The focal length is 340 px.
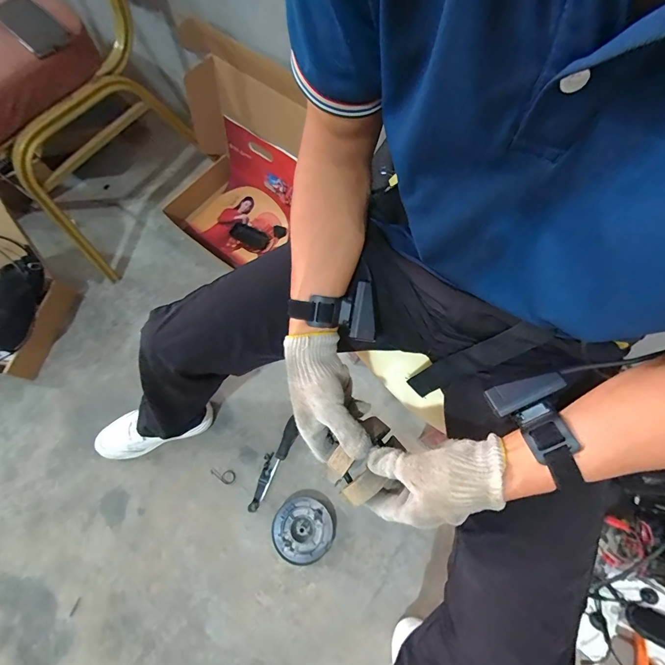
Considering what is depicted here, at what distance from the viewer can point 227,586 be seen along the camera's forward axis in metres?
0.730

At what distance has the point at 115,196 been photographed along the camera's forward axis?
1.151 m

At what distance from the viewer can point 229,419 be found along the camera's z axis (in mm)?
855

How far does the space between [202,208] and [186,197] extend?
0.061 metres

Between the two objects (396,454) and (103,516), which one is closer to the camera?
(396,454)

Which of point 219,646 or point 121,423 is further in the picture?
point 121,423

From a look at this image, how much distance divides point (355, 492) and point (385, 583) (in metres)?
0.503

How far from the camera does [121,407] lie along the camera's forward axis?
89.3 centimetres

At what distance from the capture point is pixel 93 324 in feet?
3.198

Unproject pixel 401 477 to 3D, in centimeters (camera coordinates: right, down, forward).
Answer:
(7.0, 14.7, 34.8)

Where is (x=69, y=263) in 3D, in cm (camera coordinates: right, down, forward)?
(-77.8, -20.4, 101.9)

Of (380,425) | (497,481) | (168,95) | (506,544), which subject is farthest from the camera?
(168,95)

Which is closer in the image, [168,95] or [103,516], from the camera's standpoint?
[103,516]

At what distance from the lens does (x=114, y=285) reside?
1.021 meters

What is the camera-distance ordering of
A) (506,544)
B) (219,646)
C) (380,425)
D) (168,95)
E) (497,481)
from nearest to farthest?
(497,481)
(506,544)
(380,425)
(219,646)
(168,95)

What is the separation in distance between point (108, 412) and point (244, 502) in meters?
0.430

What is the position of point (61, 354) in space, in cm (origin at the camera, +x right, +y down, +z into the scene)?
(-73.9, 6.1, 93.8)

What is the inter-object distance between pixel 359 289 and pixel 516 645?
0.379m

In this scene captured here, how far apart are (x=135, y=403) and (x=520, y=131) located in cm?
97.5

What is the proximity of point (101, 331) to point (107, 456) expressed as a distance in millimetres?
356

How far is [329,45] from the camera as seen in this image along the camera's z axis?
0.246 metres

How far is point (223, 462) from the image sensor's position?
2.681 feet

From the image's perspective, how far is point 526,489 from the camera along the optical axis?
0.987 ft
